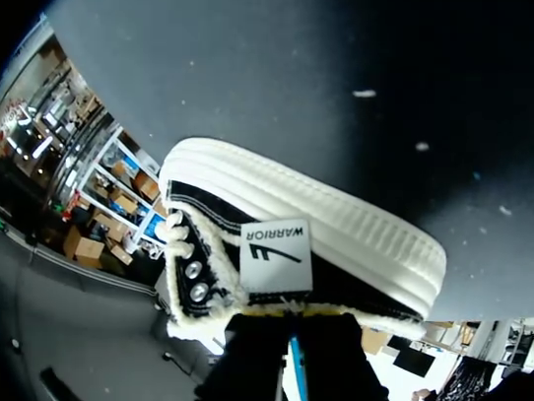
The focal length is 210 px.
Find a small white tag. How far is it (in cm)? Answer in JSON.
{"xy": [275, 255], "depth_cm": 10.0}
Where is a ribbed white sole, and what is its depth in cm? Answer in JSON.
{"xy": [359, 237], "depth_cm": 9.4}
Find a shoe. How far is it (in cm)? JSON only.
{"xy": [378, 268], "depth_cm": 8.8}
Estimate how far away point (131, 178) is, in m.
2.139
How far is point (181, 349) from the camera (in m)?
3.140
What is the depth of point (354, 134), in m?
0.065
